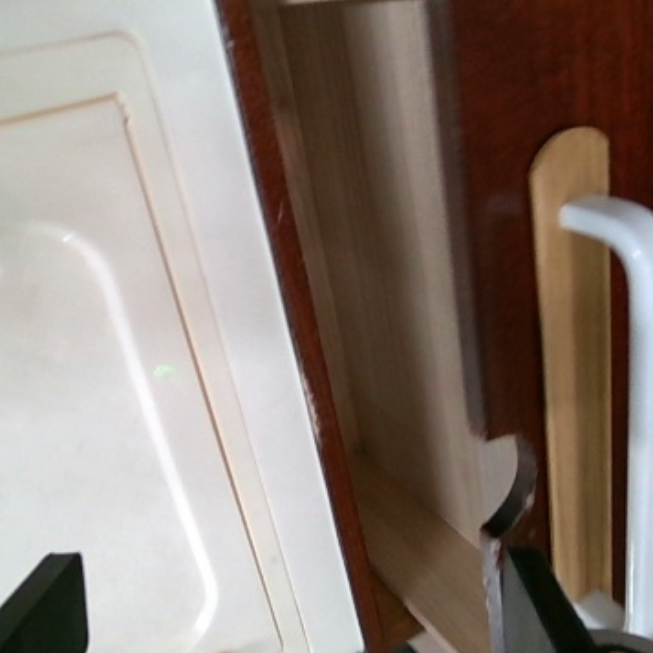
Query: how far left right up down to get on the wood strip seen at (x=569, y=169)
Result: Right by 8 cm / up by 8 cm.
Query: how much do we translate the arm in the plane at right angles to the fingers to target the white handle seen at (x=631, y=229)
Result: Right by 9 cm / up by 7 cm.
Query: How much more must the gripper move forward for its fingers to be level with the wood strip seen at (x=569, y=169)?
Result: 5 cm.
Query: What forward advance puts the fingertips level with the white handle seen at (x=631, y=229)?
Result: 4 cm.
